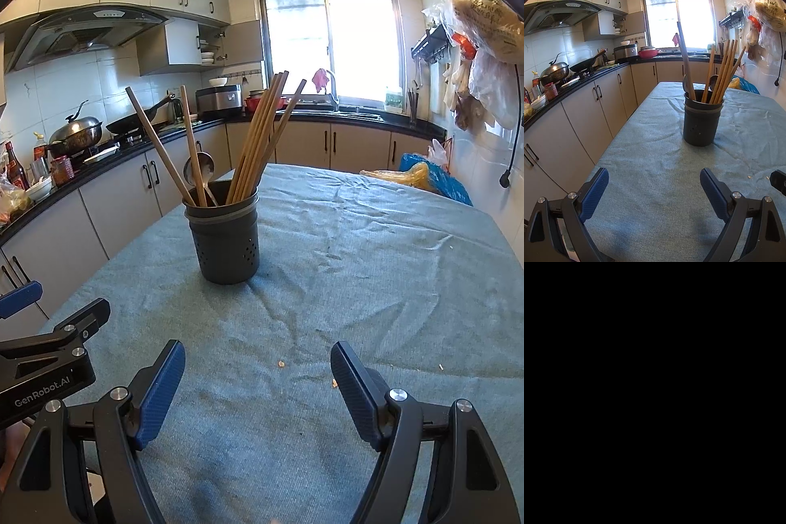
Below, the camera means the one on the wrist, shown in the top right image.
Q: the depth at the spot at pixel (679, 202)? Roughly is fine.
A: 16 centimetres
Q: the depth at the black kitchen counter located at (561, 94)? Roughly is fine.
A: 63 centimetres
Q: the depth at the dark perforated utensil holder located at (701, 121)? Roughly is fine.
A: 22 centimetres
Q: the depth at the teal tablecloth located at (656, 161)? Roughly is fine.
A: 23 centimetres
